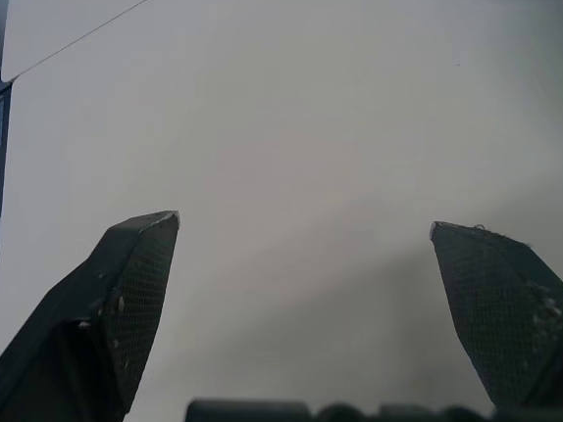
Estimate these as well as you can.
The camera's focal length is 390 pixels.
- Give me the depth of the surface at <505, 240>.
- about 78 mm
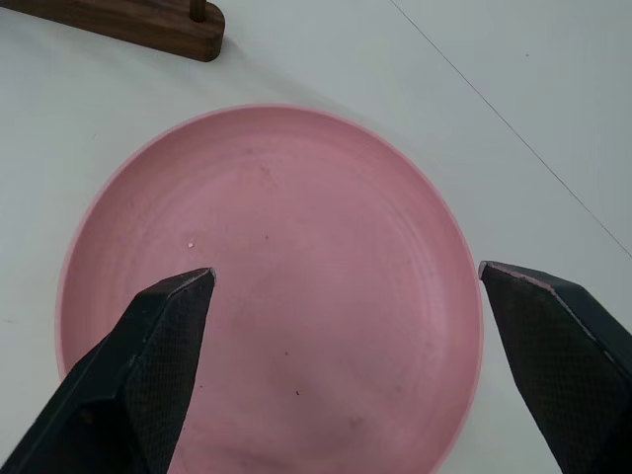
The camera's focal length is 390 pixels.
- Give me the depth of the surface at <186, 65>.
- about 220 mm
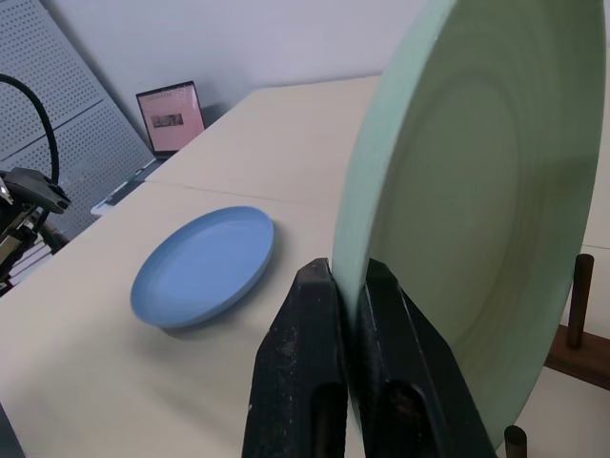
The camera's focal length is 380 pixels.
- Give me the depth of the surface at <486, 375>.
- about 159 mm
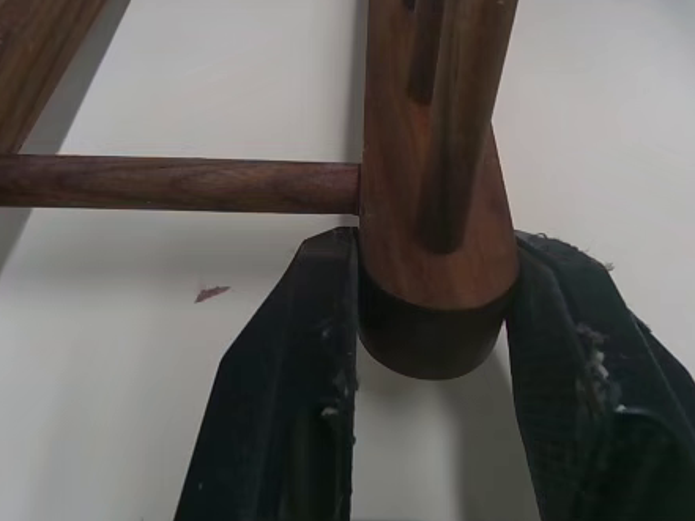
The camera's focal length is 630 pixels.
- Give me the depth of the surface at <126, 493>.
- about 103 mm
